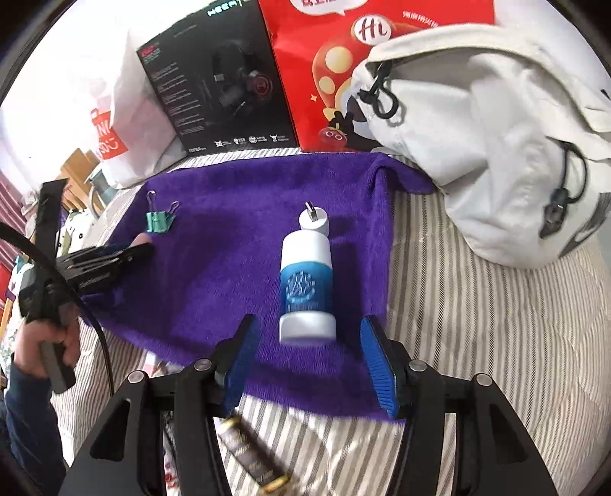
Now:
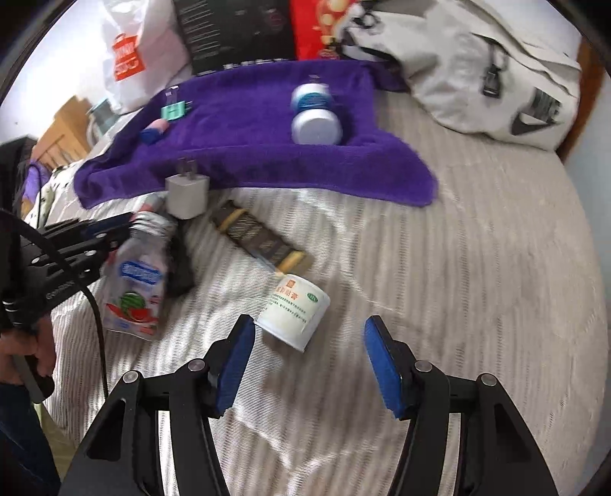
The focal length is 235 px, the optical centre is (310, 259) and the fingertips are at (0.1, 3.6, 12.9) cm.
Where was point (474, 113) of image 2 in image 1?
[521, 252]
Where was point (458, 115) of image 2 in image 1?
[500, 251]
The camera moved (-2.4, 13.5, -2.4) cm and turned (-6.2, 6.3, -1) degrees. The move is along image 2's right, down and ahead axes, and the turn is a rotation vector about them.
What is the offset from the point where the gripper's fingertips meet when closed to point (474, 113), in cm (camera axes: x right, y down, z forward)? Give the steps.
Same point in image 1: (521, 252)
Lens distortion: too large to triangulate
Depth by eye ≈ 16.4 cm
Right of the camera ≈ 17.0 cm
Down from the camera ≈ -15.2 cm
Offset = (right, down, depth) - fingertips = (17.0, -15.2, 16.4) - (0.1, 3.6, 12.9) = (16.9, -18.8, 3.5) cm
Would the fingertips close on that exact spot? no
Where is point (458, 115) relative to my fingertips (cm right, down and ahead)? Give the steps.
Same point in image 1: (500, 251)
Lens distortion: too large to triangulate
Depth by eye ≈ 17.9 cm
Right of the camera ≈ 15.8 cm
Down from the camera ≈ -15.5 cm
Offset = (right, down, depth) - fingertips = (15.8, -15.5, 17.9) - (0.1, 3.6, 12.9) = (15.7, -19.1, 5.0) cm
Would the fingertips close on that exact spot? no
